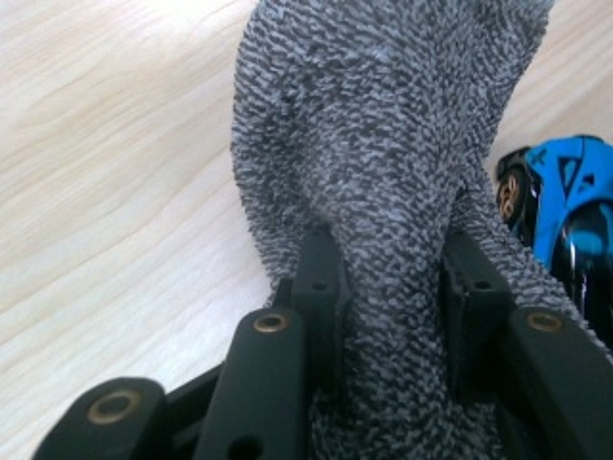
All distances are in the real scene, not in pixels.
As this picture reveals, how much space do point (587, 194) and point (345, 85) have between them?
115 mm

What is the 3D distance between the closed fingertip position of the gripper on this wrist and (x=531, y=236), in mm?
61

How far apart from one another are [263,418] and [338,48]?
61 mm

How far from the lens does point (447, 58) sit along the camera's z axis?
0.255 feet

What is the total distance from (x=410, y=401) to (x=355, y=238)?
0.029 meters

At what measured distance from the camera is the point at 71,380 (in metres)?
0.146

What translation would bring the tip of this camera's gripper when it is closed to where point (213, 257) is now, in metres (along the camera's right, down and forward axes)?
(-0.054, 0.003, 0.045)

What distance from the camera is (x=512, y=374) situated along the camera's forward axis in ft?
0.198

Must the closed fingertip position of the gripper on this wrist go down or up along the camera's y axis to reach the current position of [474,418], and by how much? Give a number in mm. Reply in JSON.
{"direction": "down", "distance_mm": 26}

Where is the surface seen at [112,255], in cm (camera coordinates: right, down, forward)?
(-7.0, 0.9, 15.7)

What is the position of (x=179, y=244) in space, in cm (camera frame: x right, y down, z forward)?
(-4.7, 0.5, 15.9)

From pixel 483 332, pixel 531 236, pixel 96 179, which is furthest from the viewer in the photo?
pixel 96 179

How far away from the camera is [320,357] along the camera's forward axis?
0.223 feet

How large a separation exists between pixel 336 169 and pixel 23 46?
0.173 m

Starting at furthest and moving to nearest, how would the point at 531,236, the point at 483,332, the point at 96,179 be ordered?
the point at 96,179 → the point at 531,236 → the point at 483,332

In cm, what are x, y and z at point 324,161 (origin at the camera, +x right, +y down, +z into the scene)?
(0.3, -1.2, 7.6)

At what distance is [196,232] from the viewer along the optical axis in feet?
0.524

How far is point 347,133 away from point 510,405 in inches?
2.07

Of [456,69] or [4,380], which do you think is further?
[4,380]

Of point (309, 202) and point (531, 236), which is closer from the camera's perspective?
point (309, 202)

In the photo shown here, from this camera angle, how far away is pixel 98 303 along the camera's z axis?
153 millimetres

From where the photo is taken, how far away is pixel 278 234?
93 millimetres

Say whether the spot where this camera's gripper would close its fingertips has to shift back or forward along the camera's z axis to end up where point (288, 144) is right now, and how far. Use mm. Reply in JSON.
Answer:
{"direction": "back", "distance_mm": 28}

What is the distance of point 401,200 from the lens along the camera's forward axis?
0.069m

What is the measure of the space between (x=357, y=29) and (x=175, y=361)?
0.122 meters

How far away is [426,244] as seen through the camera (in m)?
0.069
